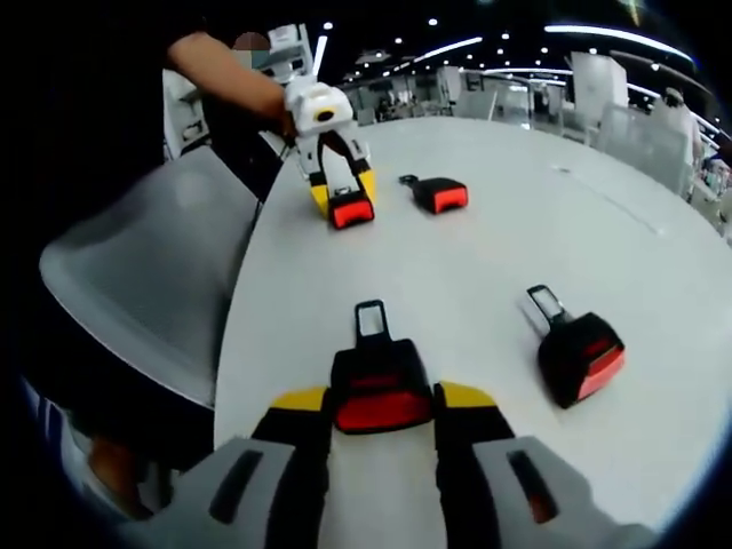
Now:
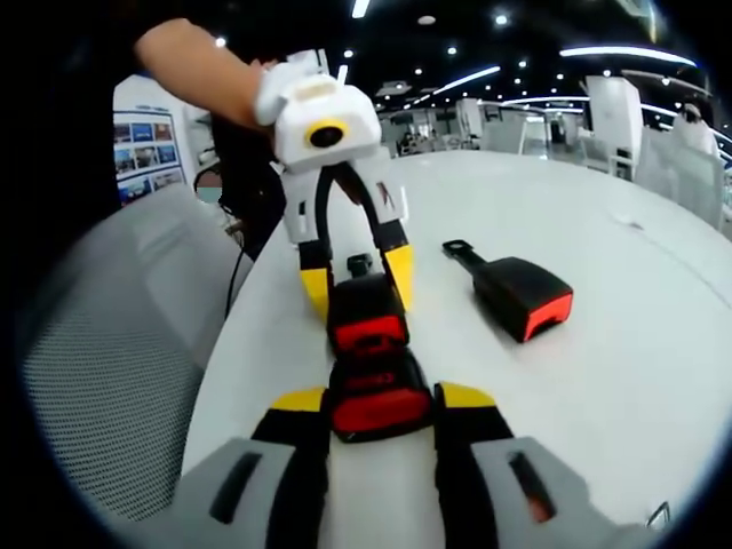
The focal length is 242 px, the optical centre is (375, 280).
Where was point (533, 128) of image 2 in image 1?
[516, 97]
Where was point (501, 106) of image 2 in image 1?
[483, 75]
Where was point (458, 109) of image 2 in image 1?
[438, 76]
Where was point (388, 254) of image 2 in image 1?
[360, 175]
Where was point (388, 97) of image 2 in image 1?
[367, 65]
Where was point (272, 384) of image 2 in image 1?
[296, 248]
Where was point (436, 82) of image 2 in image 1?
[416, 51]
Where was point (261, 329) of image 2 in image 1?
[283, 230]
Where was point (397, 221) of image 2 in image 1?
[364, 159]
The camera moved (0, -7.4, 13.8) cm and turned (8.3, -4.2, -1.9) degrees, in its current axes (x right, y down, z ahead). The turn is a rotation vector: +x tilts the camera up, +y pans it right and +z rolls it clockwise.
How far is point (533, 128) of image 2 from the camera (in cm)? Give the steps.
Same point in image 1: (516, 97)
Lens distortion: too large to triangulate
Estimated depth: about 403.7 cm
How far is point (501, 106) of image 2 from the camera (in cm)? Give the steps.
Same point in image 1: (483, 75)
Lens distortion: too large to triangulate
Estimated depth: about 425.2 cm
